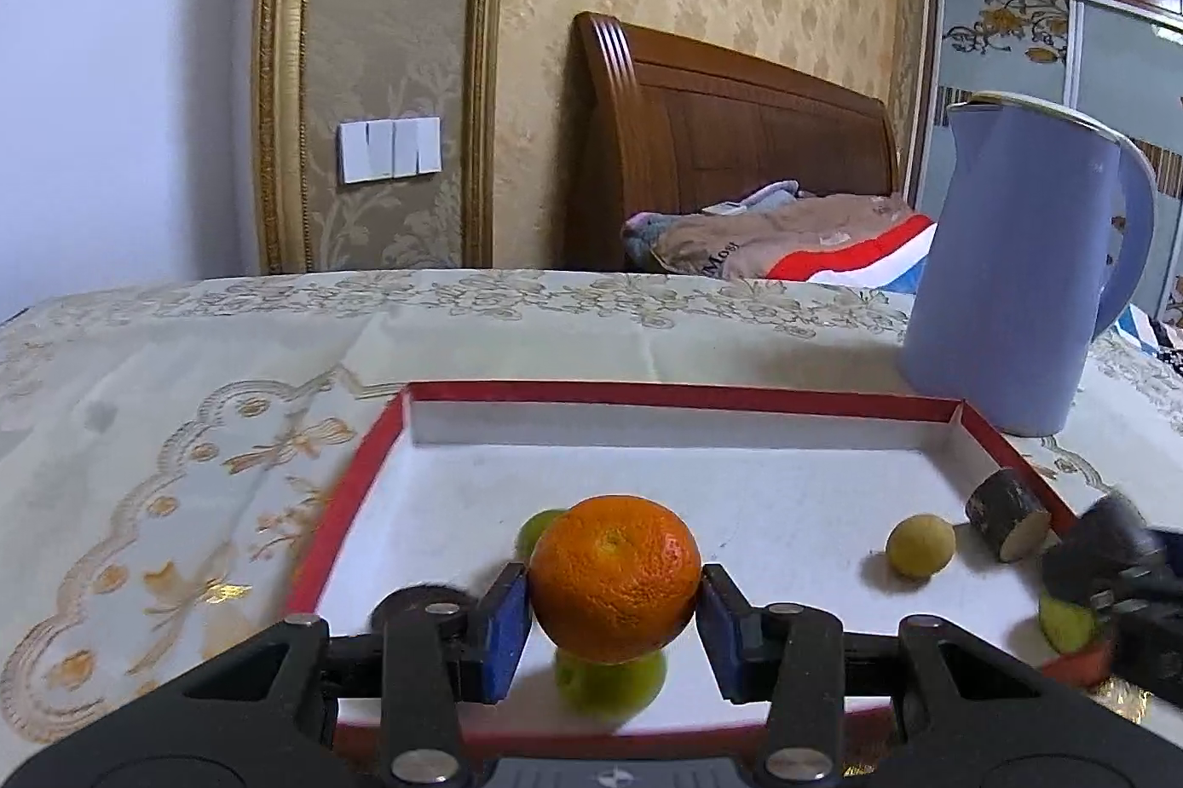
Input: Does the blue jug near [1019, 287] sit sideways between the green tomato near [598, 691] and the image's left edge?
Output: no
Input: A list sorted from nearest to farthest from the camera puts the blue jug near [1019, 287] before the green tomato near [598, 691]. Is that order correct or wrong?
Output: wrong
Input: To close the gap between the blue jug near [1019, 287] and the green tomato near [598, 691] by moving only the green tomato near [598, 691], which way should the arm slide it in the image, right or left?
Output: right
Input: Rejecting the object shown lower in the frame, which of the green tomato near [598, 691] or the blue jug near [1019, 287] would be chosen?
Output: the blue jug
